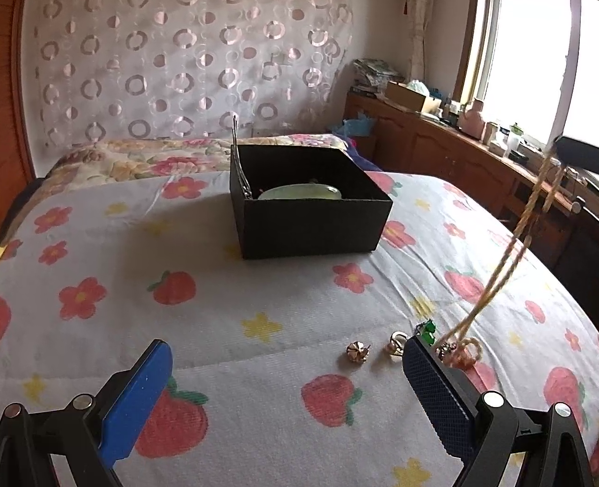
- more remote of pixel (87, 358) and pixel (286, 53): Pixel (286, 53).
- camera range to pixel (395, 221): 0.329m.
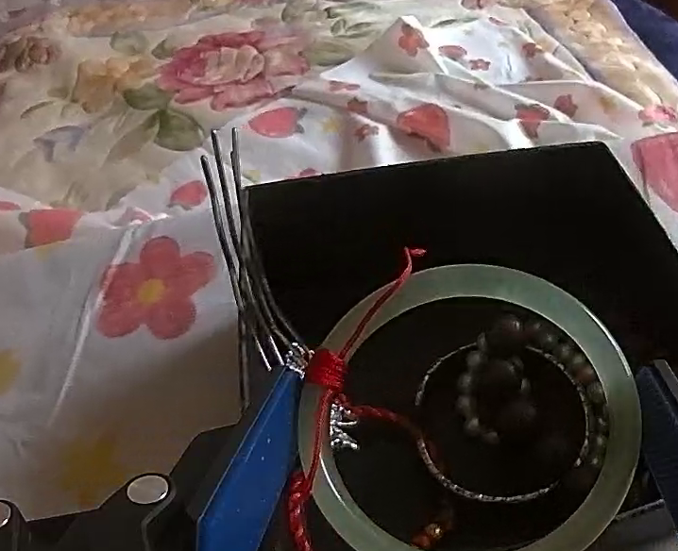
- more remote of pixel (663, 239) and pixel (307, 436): Pixel (663, 239).
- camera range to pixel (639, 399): 0.102m.
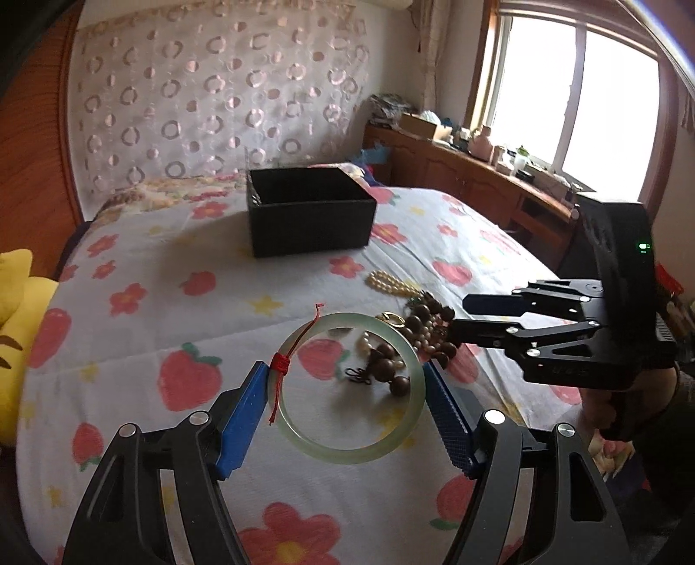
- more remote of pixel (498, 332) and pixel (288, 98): Pixel (288, 98).
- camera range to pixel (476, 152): 1.443m.
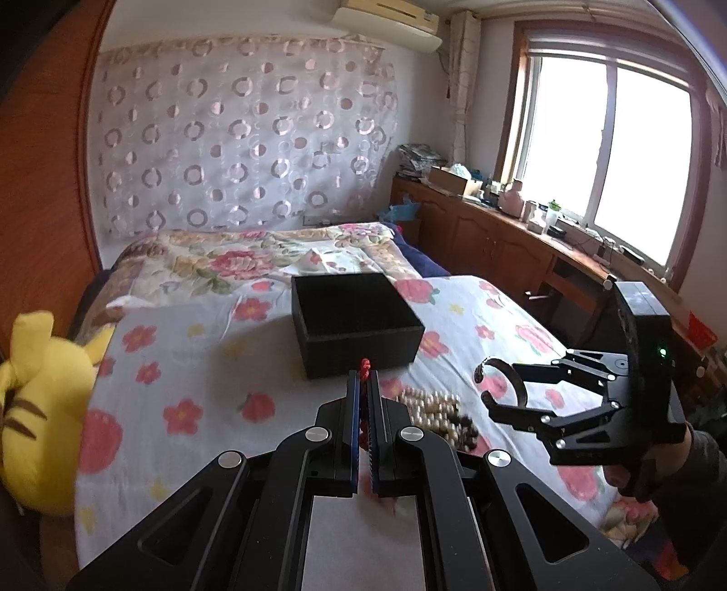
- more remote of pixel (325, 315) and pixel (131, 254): Pixel (131, 254).
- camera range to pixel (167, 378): 0.246m.
